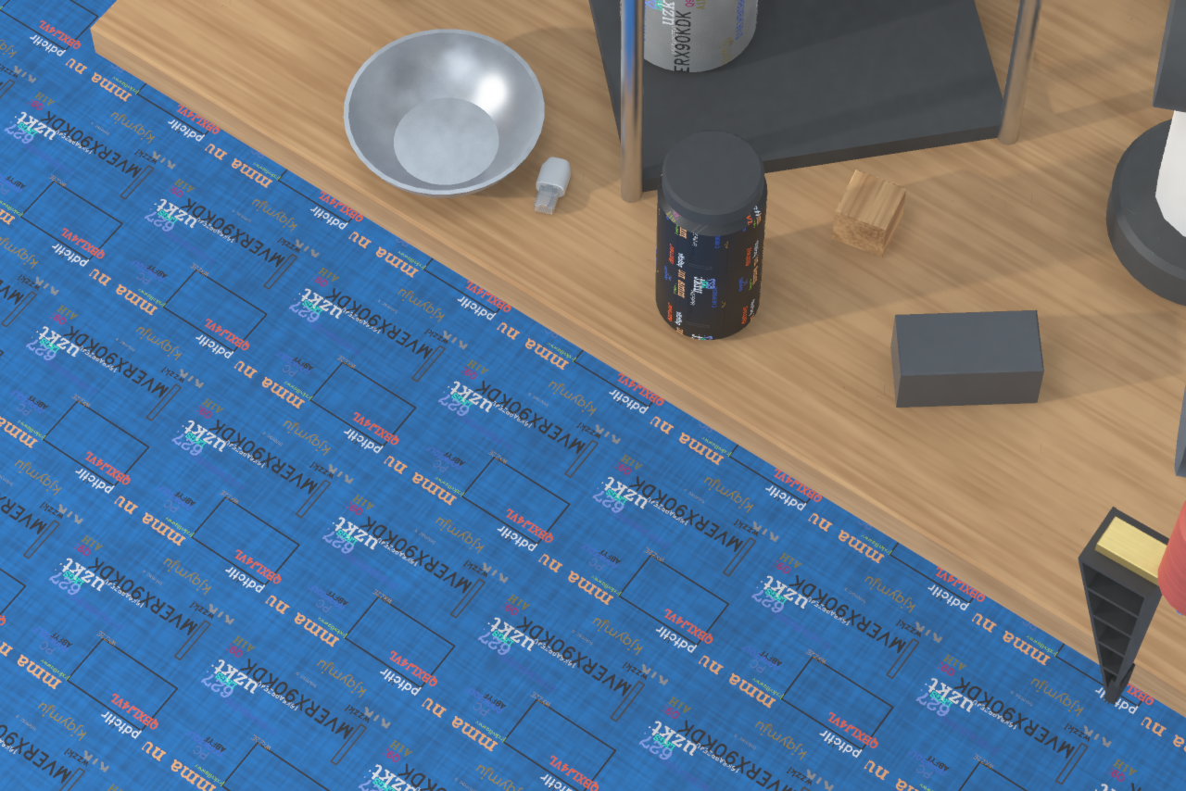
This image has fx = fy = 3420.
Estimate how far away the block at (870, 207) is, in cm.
204.2
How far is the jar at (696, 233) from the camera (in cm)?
195.0
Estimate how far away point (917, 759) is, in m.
2.81
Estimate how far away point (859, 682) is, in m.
2.85
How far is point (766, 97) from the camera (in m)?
2.10
